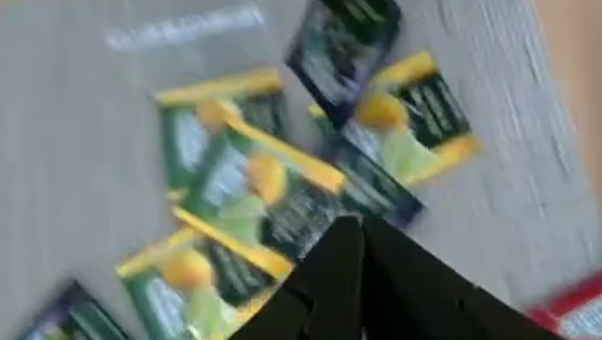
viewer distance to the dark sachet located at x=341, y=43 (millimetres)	325
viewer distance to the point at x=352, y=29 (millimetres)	326
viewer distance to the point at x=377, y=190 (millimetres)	301
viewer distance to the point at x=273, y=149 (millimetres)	314
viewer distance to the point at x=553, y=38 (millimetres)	307
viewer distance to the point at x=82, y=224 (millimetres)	326
